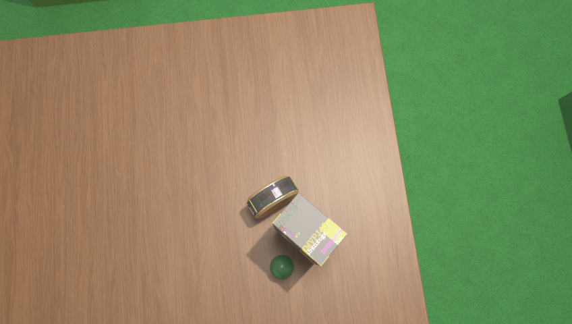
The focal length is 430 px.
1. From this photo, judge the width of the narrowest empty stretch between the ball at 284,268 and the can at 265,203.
~2.7 inches
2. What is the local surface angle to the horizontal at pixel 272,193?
~1°
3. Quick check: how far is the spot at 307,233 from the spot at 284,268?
~5.2 inches
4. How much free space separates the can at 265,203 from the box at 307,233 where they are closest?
~0.5 inches
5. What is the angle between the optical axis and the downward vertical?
~12°
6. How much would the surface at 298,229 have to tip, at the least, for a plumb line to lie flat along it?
~90°
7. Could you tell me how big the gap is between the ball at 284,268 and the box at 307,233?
~0.8 inches
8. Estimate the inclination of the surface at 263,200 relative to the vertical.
~66°
